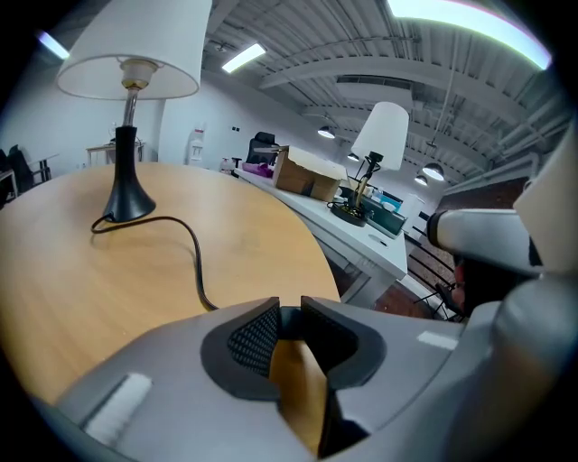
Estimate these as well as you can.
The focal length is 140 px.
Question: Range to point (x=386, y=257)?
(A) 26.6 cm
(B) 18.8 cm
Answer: (A)

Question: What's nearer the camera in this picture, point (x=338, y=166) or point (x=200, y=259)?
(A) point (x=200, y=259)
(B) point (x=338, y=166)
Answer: (A)

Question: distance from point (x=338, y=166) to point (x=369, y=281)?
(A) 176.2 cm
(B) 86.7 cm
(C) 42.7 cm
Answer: (C)

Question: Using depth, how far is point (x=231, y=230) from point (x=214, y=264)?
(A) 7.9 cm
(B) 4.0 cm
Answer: (A)

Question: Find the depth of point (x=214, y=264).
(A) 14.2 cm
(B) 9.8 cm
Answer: (A)

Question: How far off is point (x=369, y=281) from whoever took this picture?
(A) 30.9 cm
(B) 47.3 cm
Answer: (A)

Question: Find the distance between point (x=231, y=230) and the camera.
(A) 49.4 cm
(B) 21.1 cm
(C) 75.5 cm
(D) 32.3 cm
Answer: (B)

